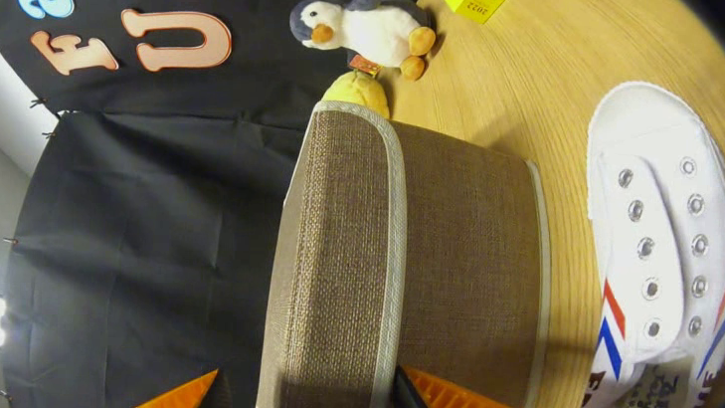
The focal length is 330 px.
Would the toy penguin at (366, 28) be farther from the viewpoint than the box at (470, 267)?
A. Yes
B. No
A.
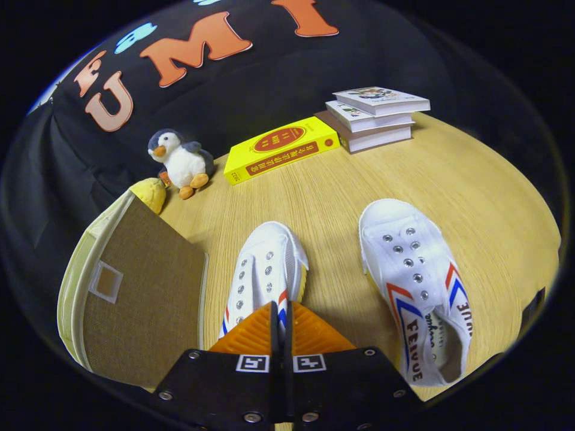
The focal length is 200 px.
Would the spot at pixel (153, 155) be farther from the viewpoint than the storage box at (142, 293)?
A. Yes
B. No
A.
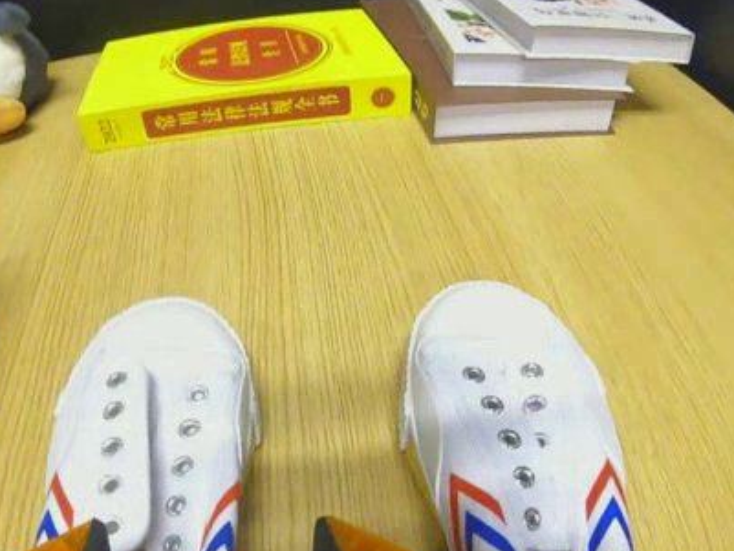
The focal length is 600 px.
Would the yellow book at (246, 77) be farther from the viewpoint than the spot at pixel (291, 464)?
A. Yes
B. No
A.
